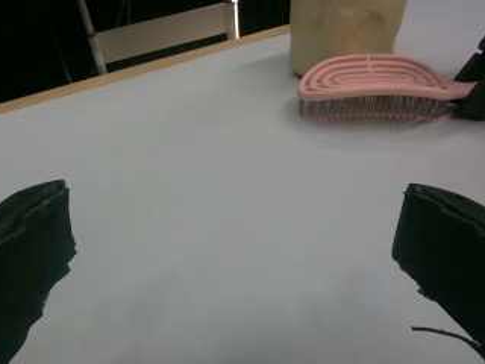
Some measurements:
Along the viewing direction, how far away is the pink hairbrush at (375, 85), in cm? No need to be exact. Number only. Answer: 25
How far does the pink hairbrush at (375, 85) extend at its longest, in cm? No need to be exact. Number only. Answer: 13
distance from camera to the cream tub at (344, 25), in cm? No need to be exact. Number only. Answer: 28
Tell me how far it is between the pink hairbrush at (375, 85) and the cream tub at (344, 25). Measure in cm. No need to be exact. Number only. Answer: 7
